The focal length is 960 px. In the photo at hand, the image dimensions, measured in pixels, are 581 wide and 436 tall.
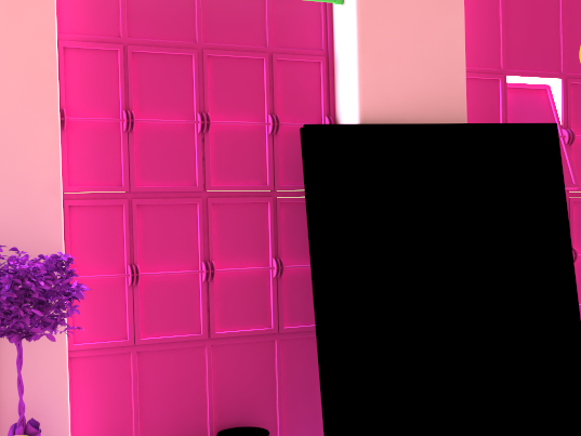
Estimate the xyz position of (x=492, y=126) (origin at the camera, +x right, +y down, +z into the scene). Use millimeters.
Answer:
(854, -388, 4061)

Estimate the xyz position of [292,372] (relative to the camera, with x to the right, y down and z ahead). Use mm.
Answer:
(9, 655, 4041)

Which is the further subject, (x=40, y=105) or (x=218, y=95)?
(x=218, y=95)

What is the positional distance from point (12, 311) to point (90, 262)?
0.82 meters

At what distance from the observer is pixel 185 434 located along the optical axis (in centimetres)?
382

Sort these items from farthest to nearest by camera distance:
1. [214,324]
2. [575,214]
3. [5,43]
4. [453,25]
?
[575,214] > [453,25] > [214,324] > [5,43]

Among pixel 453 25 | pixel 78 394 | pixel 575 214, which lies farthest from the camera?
pixel 575 214

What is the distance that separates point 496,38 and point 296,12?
1054 mm

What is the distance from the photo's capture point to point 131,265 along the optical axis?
3.73 m

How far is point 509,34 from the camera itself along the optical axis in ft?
15.0

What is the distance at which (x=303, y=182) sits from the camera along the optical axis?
4.08 m

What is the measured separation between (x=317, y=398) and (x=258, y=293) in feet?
1.77

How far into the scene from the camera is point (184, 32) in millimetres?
3856

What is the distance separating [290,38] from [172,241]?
3.29 ft

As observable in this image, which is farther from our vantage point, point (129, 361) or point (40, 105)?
point (129, 361)

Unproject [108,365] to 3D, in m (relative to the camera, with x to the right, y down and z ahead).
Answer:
(-0.70, 0.57, 3.69)

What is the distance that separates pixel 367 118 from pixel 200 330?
110 centimetres

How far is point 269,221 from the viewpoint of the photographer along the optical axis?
13.1 feet

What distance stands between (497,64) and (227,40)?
1.38m

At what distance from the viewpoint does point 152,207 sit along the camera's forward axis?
378 cm

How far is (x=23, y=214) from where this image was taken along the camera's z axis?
3.34 m

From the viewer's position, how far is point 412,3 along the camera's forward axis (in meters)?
4.08

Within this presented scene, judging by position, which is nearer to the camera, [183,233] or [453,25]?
[183,233]
